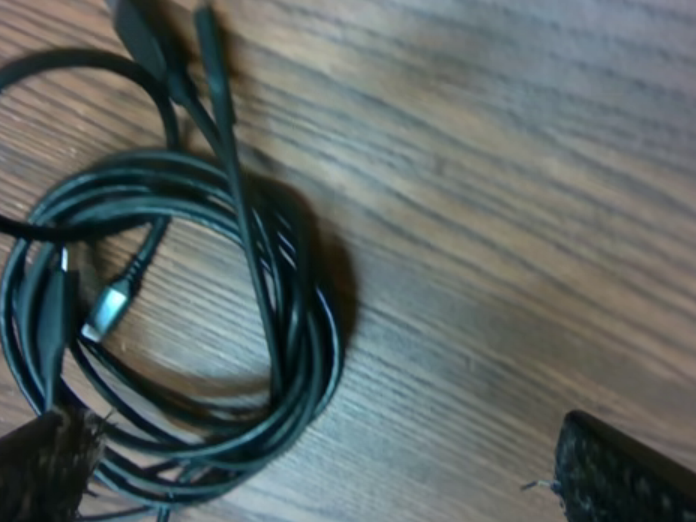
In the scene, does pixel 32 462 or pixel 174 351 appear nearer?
pixel 32 462

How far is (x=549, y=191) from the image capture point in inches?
5.75

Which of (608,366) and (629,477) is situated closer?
(629,477)

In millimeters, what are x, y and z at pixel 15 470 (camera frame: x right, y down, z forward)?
(-49, 31, 69)

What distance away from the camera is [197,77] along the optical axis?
15.3 cm

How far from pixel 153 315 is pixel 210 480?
0.222ft

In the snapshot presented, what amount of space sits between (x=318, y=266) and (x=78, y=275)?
3.70 inches

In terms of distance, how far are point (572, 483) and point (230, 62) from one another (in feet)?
0.469

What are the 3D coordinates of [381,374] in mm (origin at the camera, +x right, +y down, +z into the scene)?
(12, 41, 175)

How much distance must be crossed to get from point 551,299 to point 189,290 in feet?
0.410

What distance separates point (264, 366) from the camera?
0.183 metres

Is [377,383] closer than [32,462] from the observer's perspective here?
No

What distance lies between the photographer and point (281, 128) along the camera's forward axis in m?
0.154

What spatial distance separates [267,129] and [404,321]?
0.257ft

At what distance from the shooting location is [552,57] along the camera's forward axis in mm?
135

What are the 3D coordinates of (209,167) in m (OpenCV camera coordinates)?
(-0.045, -0.030, 0.155)

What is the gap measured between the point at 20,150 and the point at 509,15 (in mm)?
172

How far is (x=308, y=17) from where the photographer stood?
143 mm

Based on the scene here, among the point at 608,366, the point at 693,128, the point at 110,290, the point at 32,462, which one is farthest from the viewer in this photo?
the point at 110,290

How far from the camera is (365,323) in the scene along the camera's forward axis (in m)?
0.170

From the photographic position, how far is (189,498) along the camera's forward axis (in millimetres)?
190

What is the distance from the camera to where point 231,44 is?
14.9 centimetres

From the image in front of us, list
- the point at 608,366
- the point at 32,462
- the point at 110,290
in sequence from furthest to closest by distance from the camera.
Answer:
the point at 110,290 → the point at 608,366 → the point at 32,462
